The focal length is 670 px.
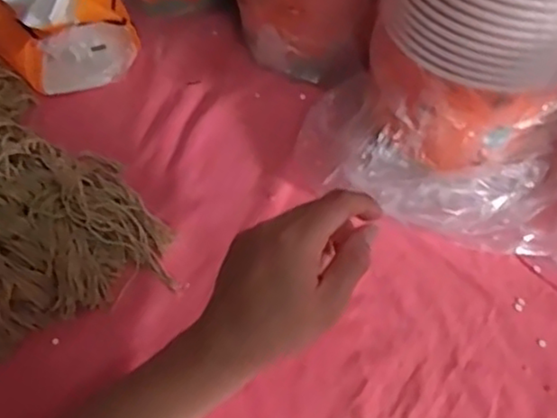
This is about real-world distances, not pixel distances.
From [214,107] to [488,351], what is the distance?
13.14 inches

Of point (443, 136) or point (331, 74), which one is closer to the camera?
point (443, 136)

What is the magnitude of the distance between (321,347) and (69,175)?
0.801 feet

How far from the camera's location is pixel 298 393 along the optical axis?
0.493 meters

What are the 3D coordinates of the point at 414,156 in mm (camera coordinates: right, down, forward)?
(115, -44, 581)

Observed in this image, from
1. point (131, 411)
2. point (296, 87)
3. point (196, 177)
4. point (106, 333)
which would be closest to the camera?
point (131, 411)

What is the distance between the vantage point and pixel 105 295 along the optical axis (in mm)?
516

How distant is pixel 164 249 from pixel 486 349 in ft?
0.883

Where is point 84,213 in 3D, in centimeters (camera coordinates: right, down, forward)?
(-15.8, 0.5, 53.5)

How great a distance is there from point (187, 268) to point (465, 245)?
23.6cm

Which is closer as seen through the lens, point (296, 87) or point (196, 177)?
point (196, 177)

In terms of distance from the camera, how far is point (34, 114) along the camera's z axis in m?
0.621

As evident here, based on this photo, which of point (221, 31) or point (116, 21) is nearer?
point (116, 21)

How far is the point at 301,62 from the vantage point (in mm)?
653

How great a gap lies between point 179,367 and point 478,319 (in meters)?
0.251

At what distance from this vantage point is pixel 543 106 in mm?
519

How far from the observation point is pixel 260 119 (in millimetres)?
645

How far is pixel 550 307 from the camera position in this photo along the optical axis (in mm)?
542

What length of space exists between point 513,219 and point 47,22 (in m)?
0.453

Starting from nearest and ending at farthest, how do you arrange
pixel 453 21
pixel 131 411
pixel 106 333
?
pixel 131 411
pixel 453 21
pixel 106 333

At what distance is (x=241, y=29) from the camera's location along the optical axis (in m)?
0.705

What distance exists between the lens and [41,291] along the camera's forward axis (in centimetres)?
50.4

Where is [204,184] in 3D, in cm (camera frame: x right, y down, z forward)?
(-6.8, -2.1, 60.1)
